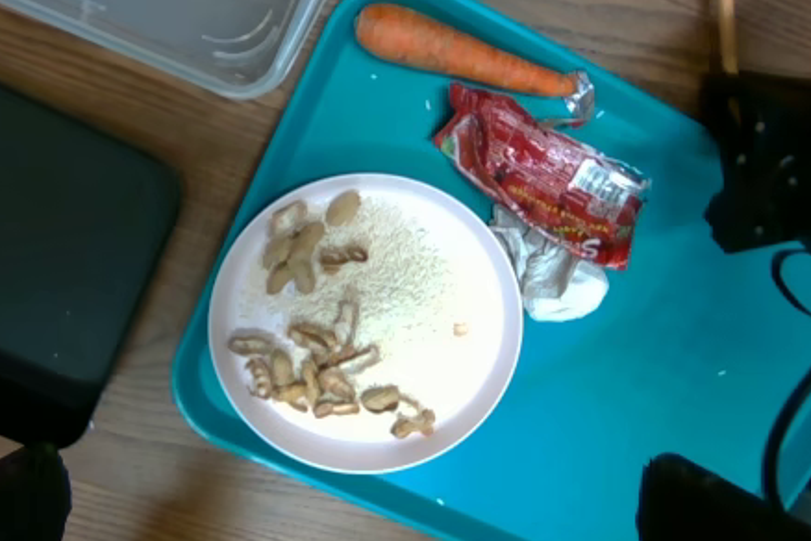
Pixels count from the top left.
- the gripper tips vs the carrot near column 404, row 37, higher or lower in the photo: lower
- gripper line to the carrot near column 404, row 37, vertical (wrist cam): up 4.0 centimetres
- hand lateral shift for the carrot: right 2.6 centimetres
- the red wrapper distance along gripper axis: 26.5 centimetres
